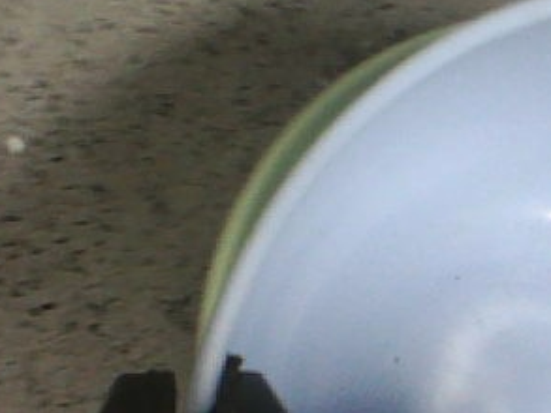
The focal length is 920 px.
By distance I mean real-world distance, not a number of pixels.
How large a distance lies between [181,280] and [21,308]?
0.039 meters

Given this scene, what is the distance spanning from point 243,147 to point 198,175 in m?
0.014

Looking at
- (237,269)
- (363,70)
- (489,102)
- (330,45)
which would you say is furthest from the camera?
(330,45)

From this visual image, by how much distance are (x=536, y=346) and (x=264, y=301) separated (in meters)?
0.057

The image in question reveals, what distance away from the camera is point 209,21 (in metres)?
0.230

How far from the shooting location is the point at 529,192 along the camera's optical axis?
0.159 meters

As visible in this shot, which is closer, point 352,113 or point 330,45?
point 352,113

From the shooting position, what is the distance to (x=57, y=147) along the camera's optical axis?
217mm

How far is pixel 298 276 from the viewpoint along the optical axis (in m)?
0.144

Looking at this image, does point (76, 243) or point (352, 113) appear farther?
point (76, 243)

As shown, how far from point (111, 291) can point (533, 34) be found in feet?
0.409

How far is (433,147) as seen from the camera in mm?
144

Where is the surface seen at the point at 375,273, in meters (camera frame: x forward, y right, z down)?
(0.155, 0.016, 0.011)

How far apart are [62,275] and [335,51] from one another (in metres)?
0.089

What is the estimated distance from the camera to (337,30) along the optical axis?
0.239 m

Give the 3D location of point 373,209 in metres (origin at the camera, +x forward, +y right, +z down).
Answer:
(0.147, 0.015, 0.000)

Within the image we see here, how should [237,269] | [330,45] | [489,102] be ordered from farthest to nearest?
[330,45] → [489,102] → [237,269]

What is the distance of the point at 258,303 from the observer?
13.8 cm

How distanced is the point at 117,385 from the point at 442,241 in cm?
6.9

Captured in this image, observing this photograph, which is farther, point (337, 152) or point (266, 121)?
point (266, 121)

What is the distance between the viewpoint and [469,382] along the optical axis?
16.6 cm

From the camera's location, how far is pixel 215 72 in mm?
229

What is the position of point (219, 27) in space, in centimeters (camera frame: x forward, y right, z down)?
(23.1, -1.4, -4.5)
